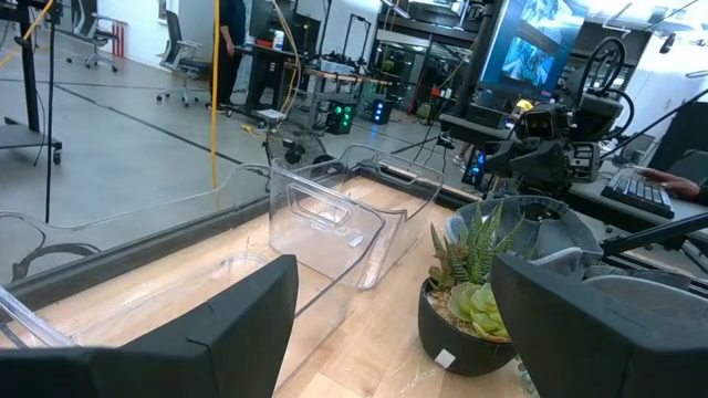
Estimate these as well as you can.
[INFO] gripper advance to level with the small potted succulent at x=466, y=342: 139 mm
[INFO] the small potted succulent at x=466, y=342 lateral displacement from the fingertips: 78 mm right
[INFO] wrist cam up-down from the gripper's centerline to the small potted succulent at x=466, y=342: 151 mm down
